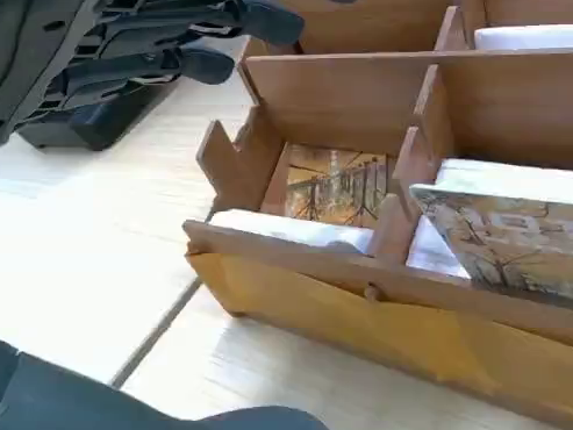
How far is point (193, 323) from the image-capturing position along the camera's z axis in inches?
10.96

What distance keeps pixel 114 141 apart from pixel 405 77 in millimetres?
407

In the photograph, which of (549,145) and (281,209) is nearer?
(549,145)

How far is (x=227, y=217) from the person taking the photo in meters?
0.241

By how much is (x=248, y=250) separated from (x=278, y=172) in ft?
0.237

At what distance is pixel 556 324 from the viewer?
0.134 meters

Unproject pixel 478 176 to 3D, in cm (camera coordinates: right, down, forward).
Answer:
(6.9, -1.4, 18.2)

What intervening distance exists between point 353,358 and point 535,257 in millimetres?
127

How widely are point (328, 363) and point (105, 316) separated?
0.525ft

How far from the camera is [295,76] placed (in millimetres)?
231

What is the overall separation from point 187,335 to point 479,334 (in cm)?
16.5

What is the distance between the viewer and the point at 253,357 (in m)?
0.244

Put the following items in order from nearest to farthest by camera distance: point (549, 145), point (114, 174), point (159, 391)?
point (549, 145) < point (159, 391) < point (114, 174)

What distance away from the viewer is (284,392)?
0.224 metres

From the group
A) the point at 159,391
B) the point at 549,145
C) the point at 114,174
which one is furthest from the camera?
the point at 114,174

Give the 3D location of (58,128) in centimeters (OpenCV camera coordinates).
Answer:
(-24.0, -9.1, 53.2)

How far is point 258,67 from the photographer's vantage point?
0.789 feet

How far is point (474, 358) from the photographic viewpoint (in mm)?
169

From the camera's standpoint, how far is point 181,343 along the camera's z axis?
0.889ft

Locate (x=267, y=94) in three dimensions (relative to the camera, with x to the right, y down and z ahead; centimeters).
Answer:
(-0.9, -6.0, 25.2)

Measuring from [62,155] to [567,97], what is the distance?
0.540m

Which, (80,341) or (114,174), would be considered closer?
(80,341)
